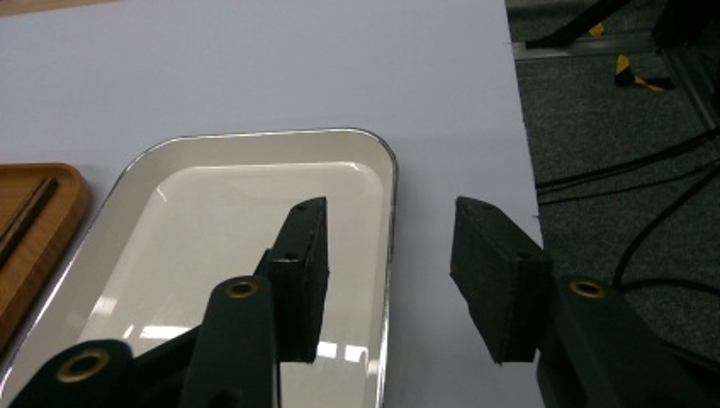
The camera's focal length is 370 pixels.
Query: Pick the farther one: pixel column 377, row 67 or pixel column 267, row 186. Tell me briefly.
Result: I'd go with pixel column 377, row 67.
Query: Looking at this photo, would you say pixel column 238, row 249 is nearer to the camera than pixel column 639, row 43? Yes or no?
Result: yes
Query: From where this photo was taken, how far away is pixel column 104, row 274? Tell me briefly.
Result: About 7.1in from the camera.
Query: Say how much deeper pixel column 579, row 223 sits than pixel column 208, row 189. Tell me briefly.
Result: By about 23.5in.
